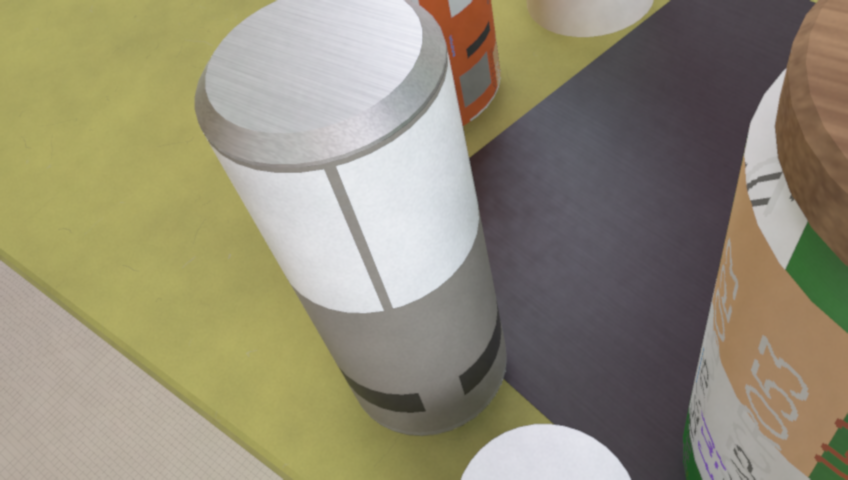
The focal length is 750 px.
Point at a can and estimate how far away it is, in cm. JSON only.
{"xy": [364, 198], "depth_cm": 14.8}
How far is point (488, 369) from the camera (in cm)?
22.5
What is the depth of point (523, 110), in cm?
32.3
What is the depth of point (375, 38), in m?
0.15
